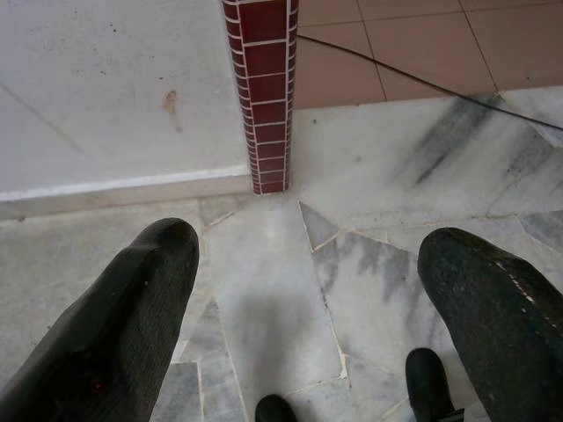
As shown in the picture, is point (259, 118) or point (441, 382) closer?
point (259, 118)

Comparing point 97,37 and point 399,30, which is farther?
point 399,30

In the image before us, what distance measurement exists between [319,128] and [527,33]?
64.1cm

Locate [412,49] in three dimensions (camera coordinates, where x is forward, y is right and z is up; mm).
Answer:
(923, 331, 417)

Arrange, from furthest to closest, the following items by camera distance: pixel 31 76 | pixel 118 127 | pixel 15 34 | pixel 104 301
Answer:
pixel 118 127, pixel 31 76, pixel 15 34, pixel 104 301

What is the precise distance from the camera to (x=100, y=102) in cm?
48.2

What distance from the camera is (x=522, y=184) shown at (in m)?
0.806

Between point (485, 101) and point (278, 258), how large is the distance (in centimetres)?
64.3

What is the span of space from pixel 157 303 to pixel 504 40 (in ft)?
3.810

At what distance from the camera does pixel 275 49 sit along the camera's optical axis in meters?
0.392

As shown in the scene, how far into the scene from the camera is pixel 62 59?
1.342 feet

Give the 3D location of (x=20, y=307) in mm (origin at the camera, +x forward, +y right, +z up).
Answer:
(689, -507, -185)

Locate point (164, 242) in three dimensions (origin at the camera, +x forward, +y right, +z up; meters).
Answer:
(0.084, -0.028, -0.007)

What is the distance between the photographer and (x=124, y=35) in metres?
0.388

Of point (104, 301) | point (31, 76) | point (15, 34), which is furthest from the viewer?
point (31, 76)

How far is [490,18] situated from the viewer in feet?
3.161

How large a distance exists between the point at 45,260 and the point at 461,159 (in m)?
0.919

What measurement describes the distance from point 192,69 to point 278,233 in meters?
0.388

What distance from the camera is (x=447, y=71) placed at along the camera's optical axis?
2.969 feet

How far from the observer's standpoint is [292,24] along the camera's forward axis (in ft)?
1.190

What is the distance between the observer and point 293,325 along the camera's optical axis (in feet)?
2.233

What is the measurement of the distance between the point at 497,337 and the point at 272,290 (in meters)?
0.650

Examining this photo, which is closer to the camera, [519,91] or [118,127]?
[118,127]
